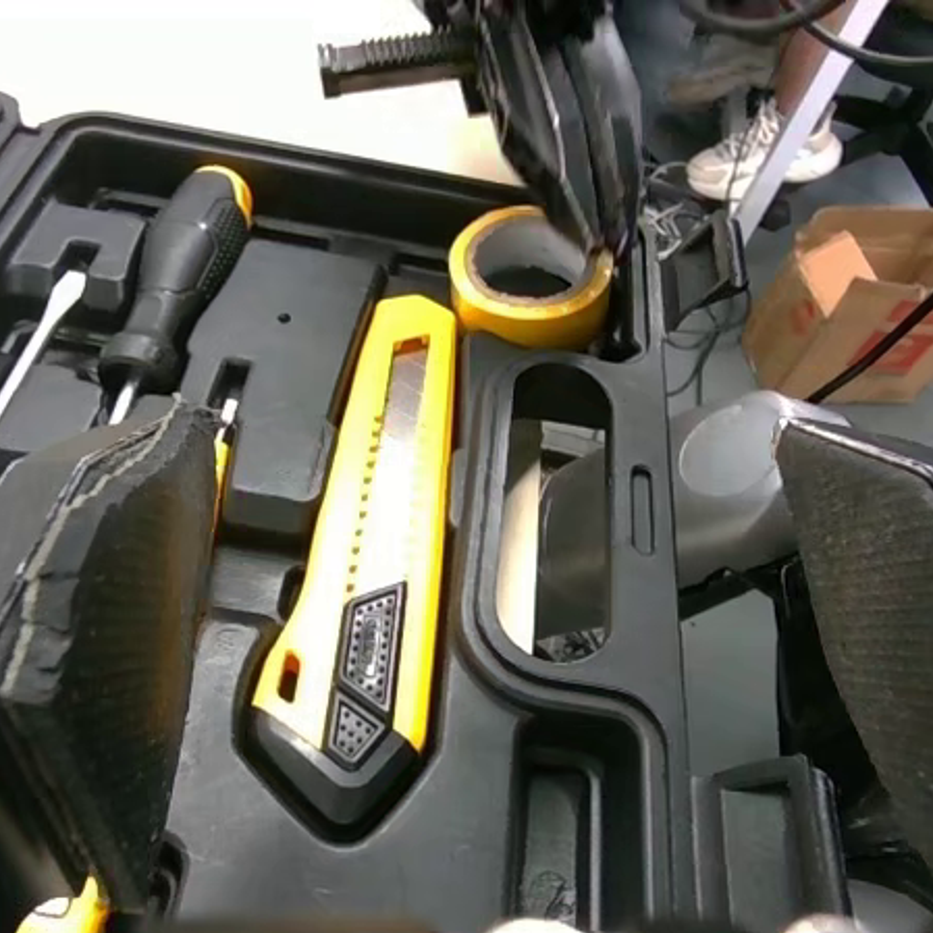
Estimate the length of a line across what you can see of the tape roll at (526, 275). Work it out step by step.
True size ≈ 4.7 cm
Edges: (449, 255), (608, 297)
Apparent size = √((608 − 449)² + (297 − 255)²) = 164 px
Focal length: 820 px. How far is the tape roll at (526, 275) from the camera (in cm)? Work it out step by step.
Distance from the camera = focal length × true size / apparent size = 820 × 4.7 / 164 = 23.5 cm
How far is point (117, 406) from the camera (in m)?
0.201
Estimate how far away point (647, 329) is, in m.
0.228
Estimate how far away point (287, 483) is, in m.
0.191
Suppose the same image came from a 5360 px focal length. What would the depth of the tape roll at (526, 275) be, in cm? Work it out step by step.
Distance from the camera = focal length × true size / apparent size = 5360 × 4.7 / 164 = 153.6 cm
